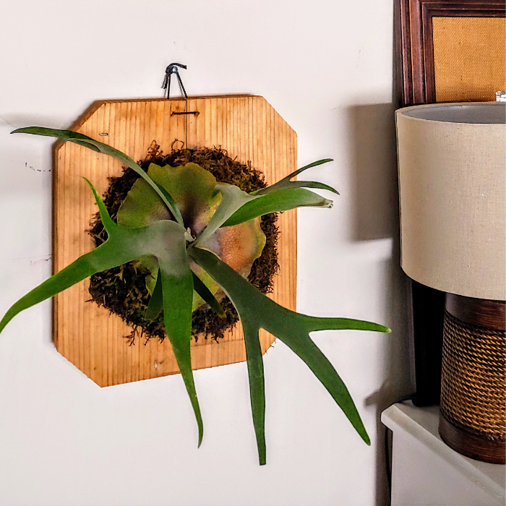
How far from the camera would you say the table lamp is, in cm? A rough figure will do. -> 112 cm.
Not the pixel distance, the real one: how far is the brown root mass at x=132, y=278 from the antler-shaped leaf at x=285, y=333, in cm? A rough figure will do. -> 25 cm.
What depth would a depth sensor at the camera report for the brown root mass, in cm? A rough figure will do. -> 114 cm.
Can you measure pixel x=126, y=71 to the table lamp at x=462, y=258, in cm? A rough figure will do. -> 49 cm.
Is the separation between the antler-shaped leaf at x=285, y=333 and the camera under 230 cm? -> Yes.
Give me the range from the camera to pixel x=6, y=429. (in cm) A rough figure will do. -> 115 cm.
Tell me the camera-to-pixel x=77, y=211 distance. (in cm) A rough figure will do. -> 112 cm.
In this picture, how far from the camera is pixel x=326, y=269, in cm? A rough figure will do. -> 130 cm.
